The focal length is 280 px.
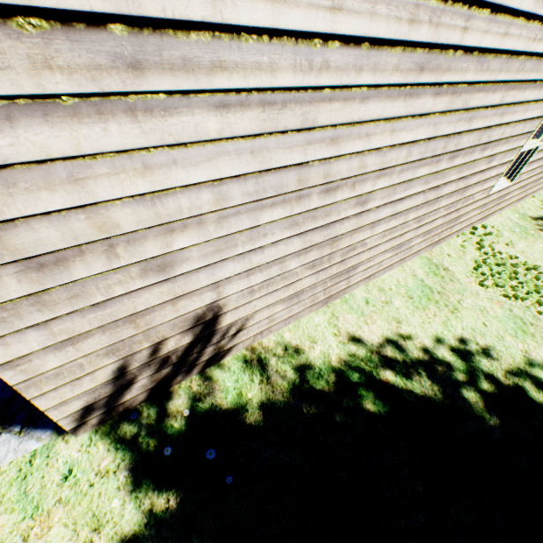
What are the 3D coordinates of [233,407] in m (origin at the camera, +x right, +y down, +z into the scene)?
(-0.41, 1.47, 2.99)

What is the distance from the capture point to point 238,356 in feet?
11.2

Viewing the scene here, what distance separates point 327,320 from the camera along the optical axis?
399 cm

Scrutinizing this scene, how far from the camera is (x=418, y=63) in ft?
6.89

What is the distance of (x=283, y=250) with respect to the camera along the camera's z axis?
8.60 feet

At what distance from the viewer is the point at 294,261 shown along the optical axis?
287cm

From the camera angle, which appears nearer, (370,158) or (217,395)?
(370,158)

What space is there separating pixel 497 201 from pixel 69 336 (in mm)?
7798

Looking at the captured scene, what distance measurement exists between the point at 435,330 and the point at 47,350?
450 cm

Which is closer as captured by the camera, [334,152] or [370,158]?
[334,152]

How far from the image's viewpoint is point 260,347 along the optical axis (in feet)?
11.7

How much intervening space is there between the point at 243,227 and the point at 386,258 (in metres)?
3.05

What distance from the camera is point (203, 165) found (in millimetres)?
1616

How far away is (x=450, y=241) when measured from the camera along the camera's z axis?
5.86 m

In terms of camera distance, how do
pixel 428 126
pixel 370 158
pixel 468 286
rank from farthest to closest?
pixel 468 286, pixel 428 126, pixel 370 158

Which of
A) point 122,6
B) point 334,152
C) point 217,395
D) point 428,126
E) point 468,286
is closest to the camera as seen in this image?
point 122,6

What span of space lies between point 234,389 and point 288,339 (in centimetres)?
95

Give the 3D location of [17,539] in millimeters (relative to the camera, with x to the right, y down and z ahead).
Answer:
(-1950, 2066, 2107)

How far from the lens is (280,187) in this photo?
209cm

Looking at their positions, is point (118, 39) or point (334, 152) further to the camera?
point (334, 152)

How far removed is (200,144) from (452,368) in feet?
13.2

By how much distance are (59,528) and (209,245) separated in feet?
8.36

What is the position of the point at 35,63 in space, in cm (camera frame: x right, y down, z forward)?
(-84, -74, 99)
